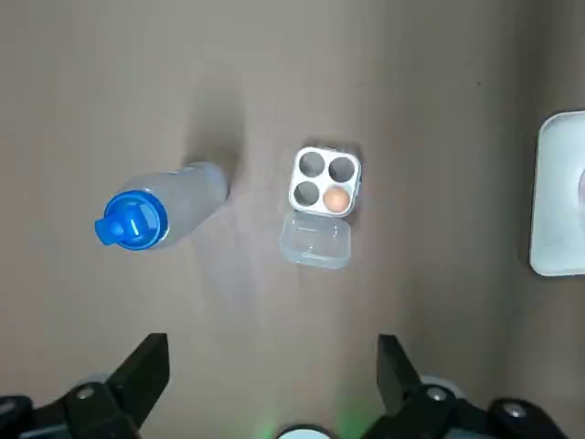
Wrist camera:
Input: Based on this photo, what's the distance between the table @ (439, 110) and the spot at pixel (477, 346)? Tell me briefly.
Output: Around 43 centimetres.
Input: Can you tell how far the spot at pixel (243, 19) is from the camera? Tell me briefly.
Output: Roughly 54 centimetres.
Input: Estimate the camera's range to the table @ (439, 110). Answer in a sentence.
Output: It's 55 centimetres away.
Input: Depth of the spot at pixel (545, 101) from the viewer? Tell me briefly.
Output: About 54 centimetres.
Input: From this vantage point, how far off is the spot at pixel (497, 46)? Tell me briefly.
Output: Approximately 53 centimetres.
